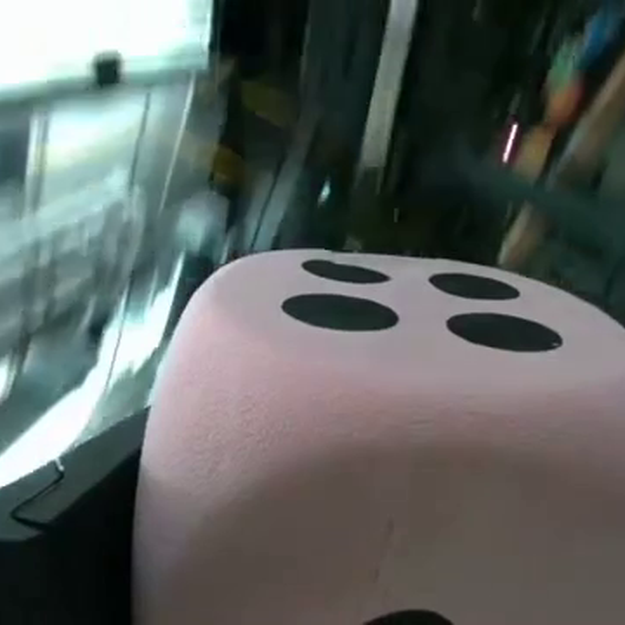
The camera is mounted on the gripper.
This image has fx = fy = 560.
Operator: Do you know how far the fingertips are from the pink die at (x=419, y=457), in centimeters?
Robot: 5.0
